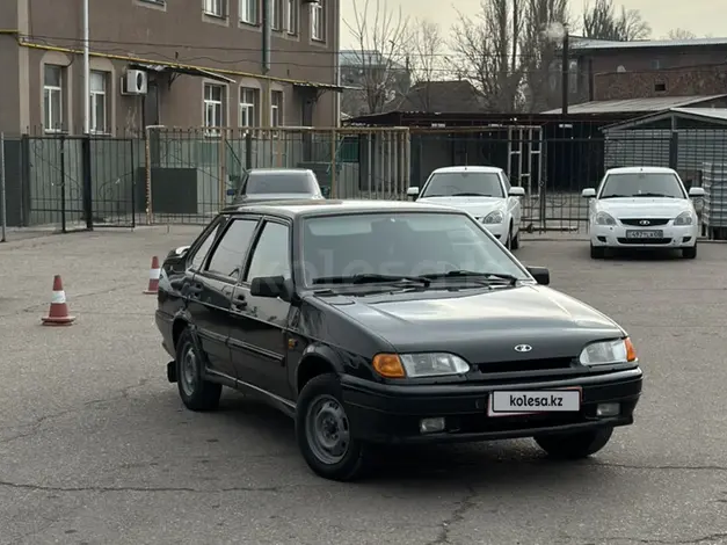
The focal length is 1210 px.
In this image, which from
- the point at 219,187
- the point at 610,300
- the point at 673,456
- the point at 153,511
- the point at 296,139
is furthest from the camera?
the point at 296,139

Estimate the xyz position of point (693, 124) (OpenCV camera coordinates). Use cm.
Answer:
(947, -424, 3443)

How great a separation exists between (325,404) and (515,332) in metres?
1.08

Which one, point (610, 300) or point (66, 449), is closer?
point (66, 449)

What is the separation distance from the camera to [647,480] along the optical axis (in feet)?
20.6

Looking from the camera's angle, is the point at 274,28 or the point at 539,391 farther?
the point at 274,28

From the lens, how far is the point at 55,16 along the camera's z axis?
92.9ft

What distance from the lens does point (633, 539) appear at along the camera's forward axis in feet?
17.3

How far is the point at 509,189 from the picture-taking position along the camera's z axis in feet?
70.8

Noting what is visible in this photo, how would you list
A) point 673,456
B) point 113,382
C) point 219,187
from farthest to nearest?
1. point 219,187
2. point 113,382
3. point 673,456

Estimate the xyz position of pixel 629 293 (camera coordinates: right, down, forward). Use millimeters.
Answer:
(3349, 271, 15166)

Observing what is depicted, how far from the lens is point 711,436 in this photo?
24.0 feet

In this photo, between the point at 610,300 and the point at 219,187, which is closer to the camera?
the point at 610,300

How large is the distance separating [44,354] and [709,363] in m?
5.69

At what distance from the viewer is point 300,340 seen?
6509 mm

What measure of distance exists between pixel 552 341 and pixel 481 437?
23.8 inches

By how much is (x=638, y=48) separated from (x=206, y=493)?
66.8 metres

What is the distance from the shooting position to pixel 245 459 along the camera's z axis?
22.4 ft

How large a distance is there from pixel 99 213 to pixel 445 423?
81.1 feet

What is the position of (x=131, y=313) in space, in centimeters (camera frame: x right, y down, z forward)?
(-255, 45, 1333)

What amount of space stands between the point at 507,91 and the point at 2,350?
57.0 meters

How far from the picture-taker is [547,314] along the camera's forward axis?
6313 mm

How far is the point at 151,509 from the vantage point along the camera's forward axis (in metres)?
5.82
